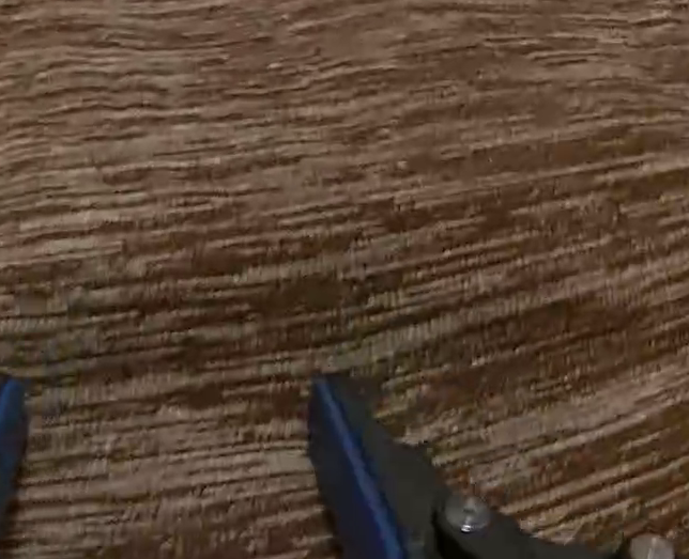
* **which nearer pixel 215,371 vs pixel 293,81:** Pixel 215,371.
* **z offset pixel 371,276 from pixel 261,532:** 1.0 in.
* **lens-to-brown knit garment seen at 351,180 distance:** 6.0 in.
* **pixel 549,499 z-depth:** 4.7 in.
